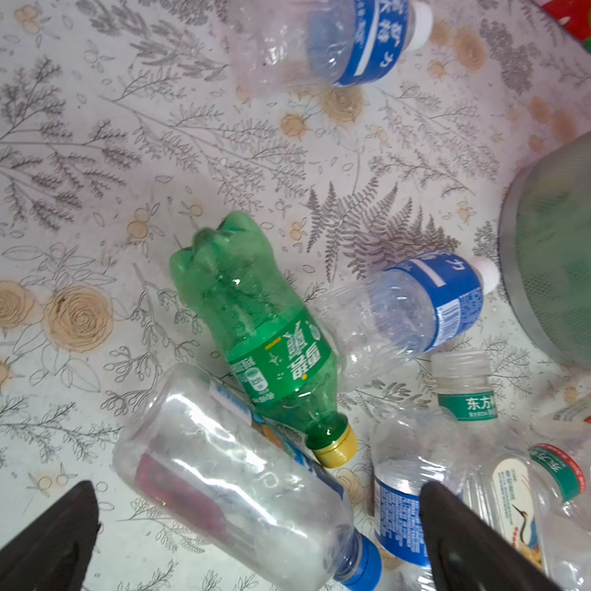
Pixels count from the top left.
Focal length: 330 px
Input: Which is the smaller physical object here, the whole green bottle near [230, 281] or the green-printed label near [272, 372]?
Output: the green-printed label
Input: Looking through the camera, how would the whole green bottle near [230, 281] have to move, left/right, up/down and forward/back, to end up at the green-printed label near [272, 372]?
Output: right by 0.024 m, down by 0.048 m, back by 0.002 m
